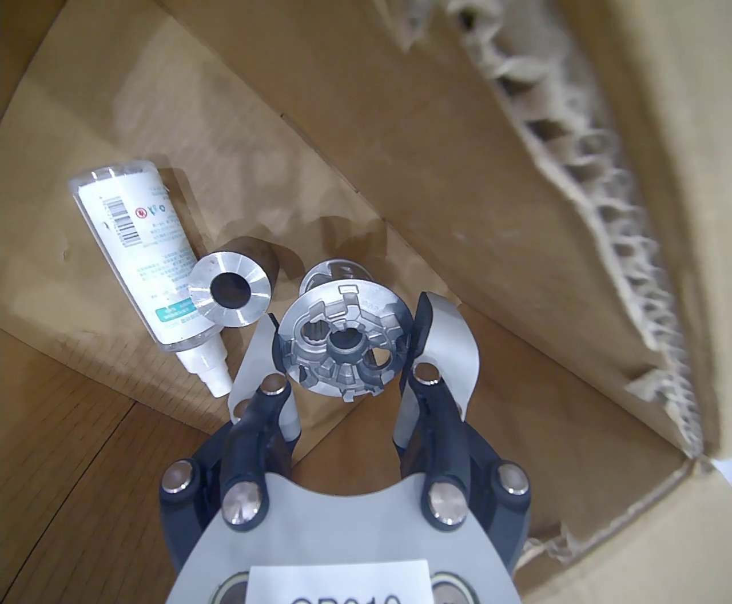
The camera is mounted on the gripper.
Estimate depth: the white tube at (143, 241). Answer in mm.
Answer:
128mm
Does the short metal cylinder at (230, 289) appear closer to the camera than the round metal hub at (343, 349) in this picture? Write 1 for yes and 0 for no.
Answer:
0
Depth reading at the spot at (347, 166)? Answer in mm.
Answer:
140mm
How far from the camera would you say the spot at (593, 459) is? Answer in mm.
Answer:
103mm
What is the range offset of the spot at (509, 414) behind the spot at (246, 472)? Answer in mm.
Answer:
73mm
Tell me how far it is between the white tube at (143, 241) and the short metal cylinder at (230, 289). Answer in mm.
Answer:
46mm
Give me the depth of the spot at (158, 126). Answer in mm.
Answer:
139mm
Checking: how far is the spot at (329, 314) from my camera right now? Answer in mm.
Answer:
102mm
